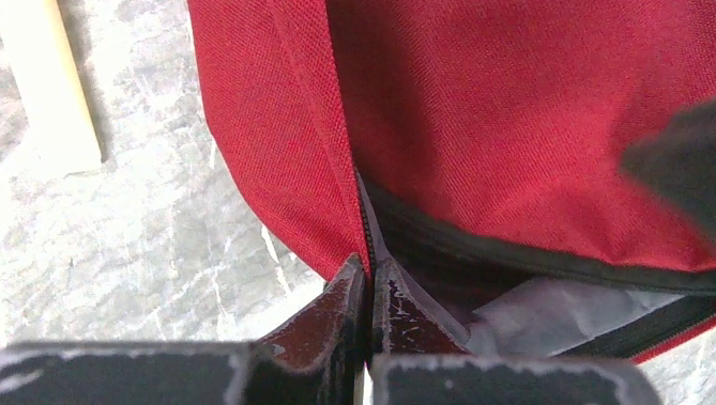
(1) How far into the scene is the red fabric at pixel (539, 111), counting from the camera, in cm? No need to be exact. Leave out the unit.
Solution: 18
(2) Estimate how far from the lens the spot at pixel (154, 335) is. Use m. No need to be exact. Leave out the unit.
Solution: 0.24
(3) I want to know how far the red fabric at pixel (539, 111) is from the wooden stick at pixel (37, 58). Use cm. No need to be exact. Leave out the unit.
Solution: 21
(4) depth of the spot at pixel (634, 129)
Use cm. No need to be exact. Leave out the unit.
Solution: 18
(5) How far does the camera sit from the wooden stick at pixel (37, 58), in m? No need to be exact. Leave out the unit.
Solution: 0.21
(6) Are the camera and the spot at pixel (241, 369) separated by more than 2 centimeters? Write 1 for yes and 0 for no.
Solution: 1
